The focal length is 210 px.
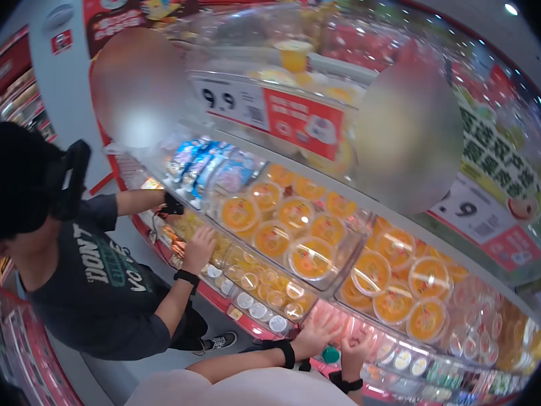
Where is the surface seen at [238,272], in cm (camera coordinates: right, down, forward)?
(-8.7, 18.8, 54.0)

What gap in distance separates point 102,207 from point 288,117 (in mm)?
536

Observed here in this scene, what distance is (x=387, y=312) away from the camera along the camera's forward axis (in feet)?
0.802

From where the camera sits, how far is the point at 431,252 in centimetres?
29.8

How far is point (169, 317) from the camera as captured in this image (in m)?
0.403

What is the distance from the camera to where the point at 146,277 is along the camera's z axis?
516mm

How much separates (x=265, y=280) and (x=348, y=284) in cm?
28.5

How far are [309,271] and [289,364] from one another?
242 mm

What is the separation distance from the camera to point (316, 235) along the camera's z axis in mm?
379

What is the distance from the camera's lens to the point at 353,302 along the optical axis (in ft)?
0.960

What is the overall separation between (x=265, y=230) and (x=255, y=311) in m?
0.492

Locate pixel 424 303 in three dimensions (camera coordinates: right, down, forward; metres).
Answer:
(0.234, 0.152, 0.222)

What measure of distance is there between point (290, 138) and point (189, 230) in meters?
0.517

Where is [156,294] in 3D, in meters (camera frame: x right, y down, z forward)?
(-0.338, 0.272, 0.504)

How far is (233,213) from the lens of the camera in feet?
1.209

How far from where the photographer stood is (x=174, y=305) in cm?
43.1

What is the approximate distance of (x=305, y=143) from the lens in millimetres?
184
